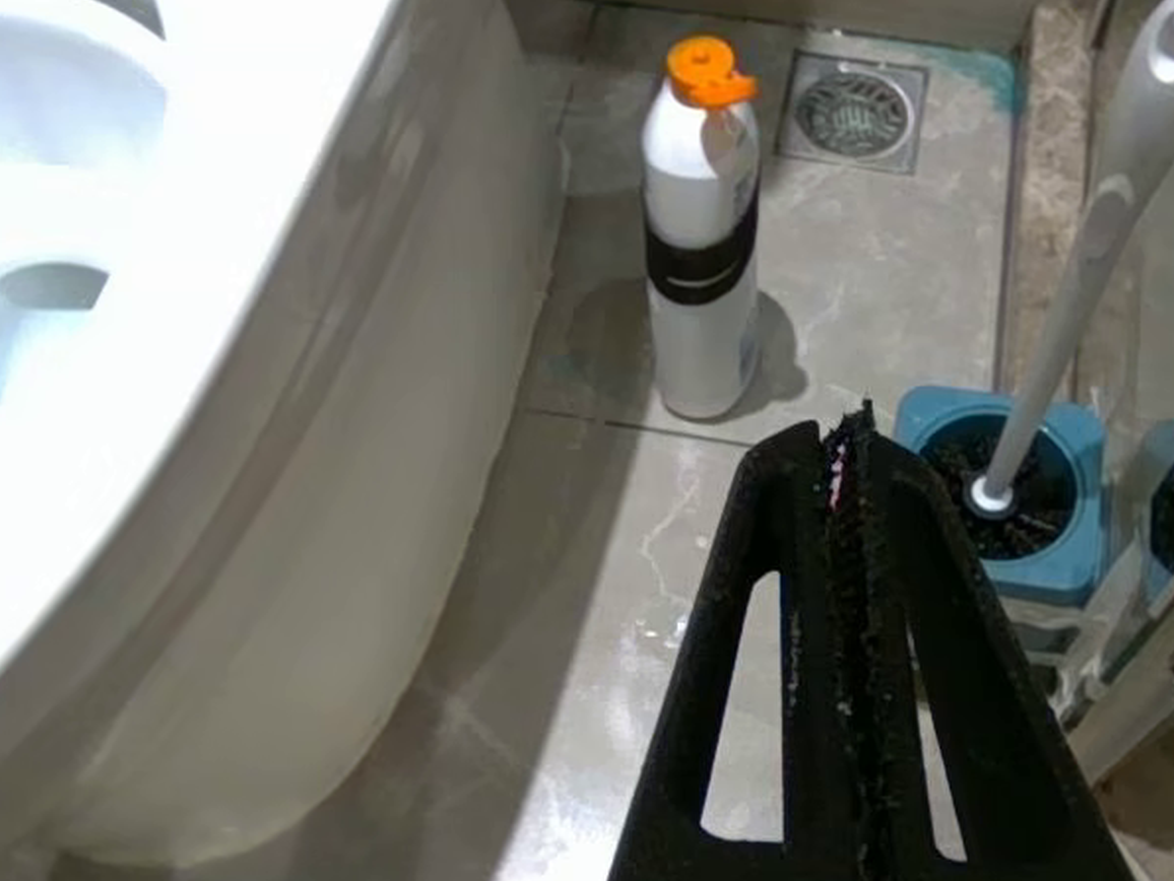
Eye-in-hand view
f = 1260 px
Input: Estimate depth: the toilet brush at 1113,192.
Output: 39.5 cm
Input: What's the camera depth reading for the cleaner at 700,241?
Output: 63.6 cm
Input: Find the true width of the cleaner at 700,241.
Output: 5.8 cm
